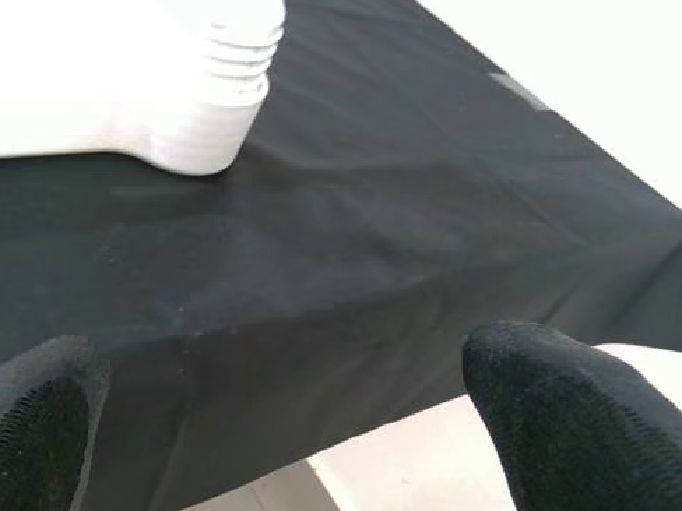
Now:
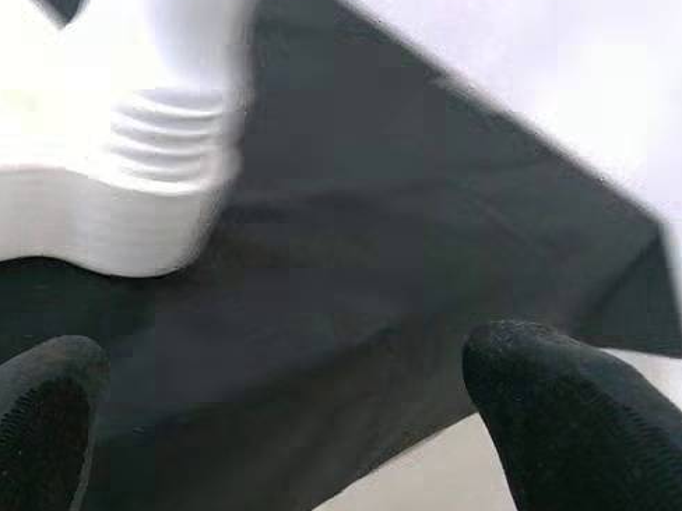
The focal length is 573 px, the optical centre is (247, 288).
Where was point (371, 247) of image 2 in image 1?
[403, 192]
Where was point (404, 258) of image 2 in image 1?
[433, 204]
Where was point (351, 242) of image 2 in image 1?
[386, 186]
